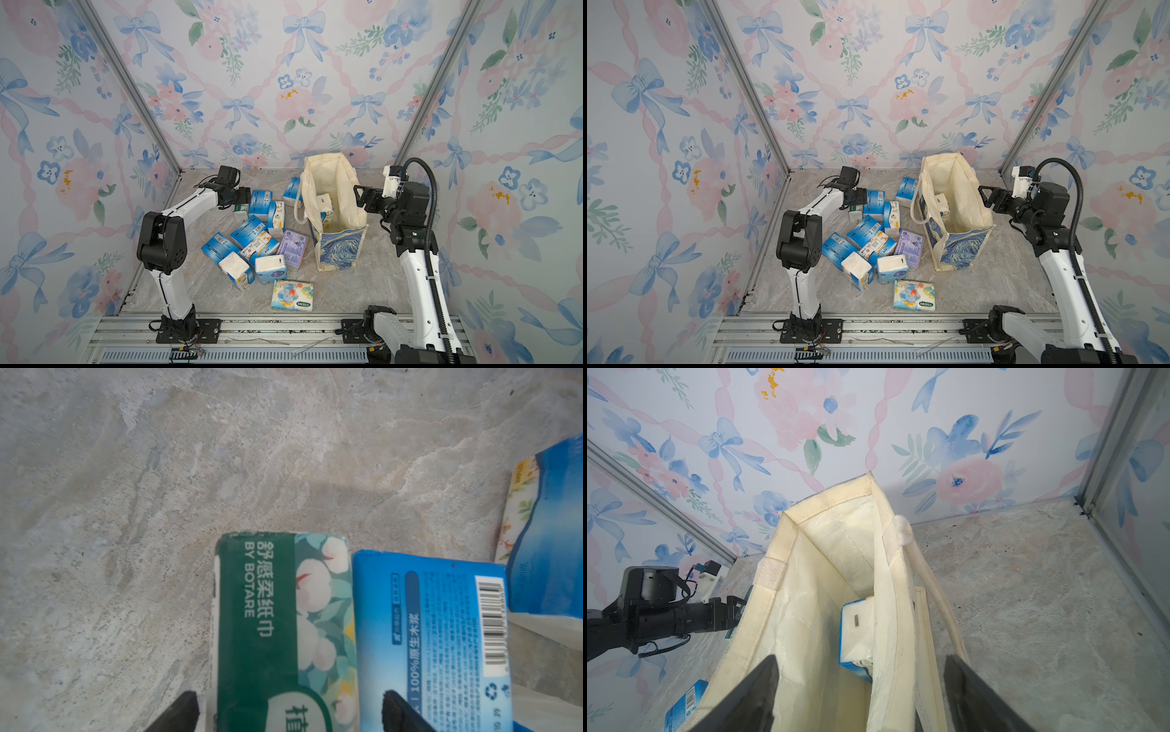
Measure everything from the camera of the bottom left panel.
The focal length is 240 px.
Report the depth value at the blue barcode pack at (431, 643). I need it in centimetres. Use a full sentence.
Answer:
Looking through the camera, the blue barcode pack at (431, 643) is about 11.2 centimetres away.
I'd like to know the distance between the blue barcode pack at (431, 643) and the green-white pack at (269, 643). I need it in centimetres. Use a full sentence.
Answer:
The actual distance between the blue barcode pack at (431, 643) and the green-white pack at (269, 643) is close to 8.1 centimetres.
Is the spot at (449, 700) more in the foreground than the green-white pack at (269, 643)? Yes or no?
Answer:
No
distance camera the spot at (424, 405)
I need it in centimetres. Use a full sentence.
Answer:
Along the camera's viewing axis, the spot at (424, 405) is 22.2 centimetres out.
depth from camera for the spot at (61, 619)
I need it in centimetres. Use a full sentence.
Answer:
From the lens, the spot at (61, 619) is about 15.1 centimetres away.
